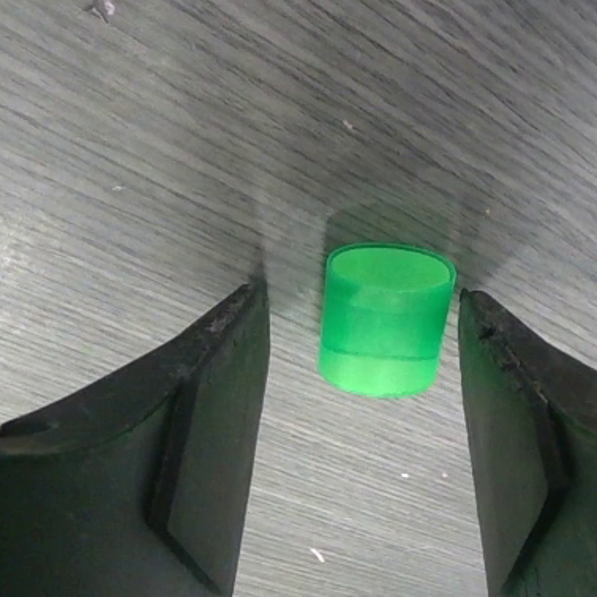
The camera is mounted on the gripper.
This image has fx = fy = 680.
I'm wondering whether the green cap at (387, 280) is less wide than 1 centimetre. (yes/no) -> No.
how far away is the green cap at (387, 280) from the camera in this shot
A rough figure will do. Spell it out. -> Fourteen centimetres.
